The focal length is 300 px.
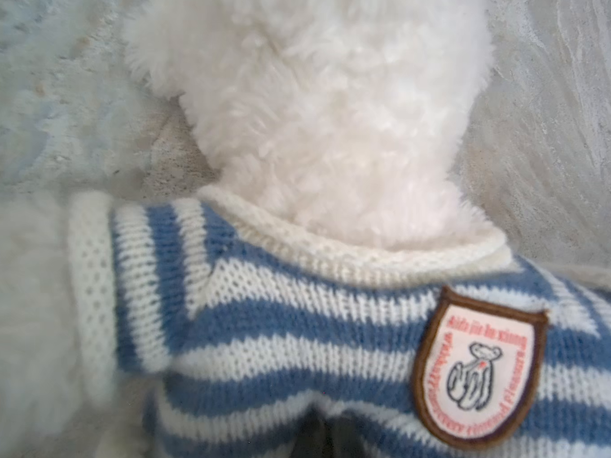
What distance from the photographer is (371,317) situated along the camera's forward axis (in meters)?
0.074

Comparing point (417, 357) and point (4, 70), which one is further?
point (4, 70)

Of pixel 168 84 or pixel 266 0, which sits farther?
pixel 168 84

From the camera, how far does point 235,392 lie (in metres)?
0.072

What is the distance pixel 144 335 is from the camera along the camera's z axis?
0.075 meters

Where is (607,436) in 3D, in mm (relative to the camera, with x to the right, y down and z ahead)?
(76, 49, 67)

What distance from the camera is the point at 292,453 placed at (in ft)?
0.231

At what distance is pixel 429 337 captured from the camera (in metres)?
0.071

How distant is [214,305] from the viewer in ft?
0.249

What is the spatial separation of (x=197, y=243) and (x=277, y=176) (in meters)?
0.028

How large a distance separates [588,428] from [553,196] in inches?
8.36

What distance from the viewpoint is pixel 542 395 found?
0.069 m

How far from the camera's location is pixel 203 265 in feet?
0.262

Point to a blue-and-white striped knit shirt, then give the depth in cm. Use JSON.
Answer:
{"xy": [283, 335], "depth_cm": 7.5}

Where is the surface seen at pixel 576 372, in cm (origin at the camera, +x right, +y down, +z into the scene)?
(7.0, 3.5, 7.0)

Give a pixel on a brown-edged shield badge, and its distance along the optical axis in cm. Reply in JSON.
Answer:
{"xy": [479, 369], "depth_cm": 7.0}

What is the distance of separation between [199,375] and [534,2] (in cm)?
39.7

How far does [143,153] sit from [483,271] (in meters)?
0.138
